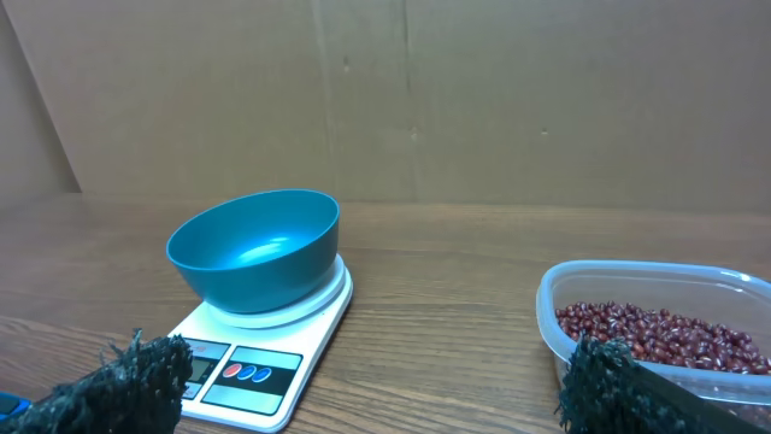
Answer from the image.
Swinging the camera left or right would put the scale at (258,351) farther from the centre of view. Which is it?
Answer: right
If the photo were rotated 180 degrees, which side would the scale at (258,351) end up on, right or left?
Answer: right
